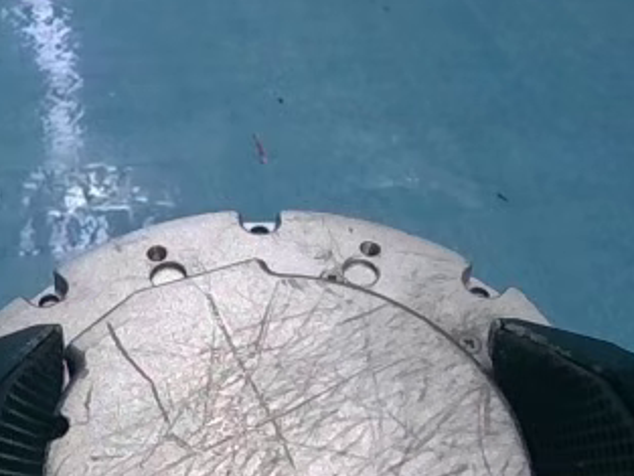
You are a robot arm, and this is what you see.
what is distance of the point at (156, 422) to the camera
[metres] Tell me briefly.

The point at (156, 422) sits 0.092 meters from the camera.

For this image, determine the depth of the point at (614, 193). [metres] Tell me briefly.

The distance from the camera to the point at (614, 193) is 0.224 meters.

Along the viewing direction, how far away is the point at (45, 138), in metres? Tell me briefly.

The point at (45, 138) appears at a camera distance of 0.202 meters.

